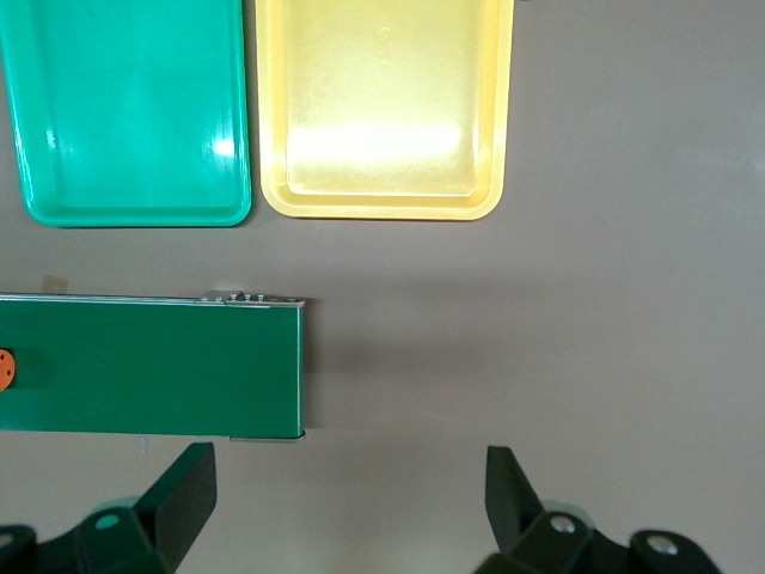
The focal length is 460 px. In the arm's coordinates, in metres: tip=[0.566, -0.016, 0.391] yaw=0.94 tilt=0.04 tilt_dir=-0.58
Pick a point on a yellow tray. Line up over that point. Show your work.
Yellow tray: pixel (384, 92)
Going straight down, the gripper lands at: (372, 288)
Gap right in the picture ≈ 0.017 m
Gap up in the picture ≈ 0.221 m
Picture right, in the arm's axes = (cos(yaw), sin(yaw)) = (cos(0.94), sin(0.94)) = (0.590, 0.808)
Picture up, in the arm's axes = (-sin(yaw), cos(yaw)) = (-0.808, 0.590)
Move = gap right * picture right + gap up * picture up = 0.017 * (0.590, 0.808) + 0.221 * (-0.808, 0.590) = (-0.169, 0.144) m
Goal = tip + move = (0.566, -0.016) + (-0.169, 0.144) = (0.397, 0.128) m
Distance to move = sqrt((-0.169)^2 + 0.144^2) = 0.222 m
Lined up before the move (within 0.02 m)? 0.222 >= 0.02, so no
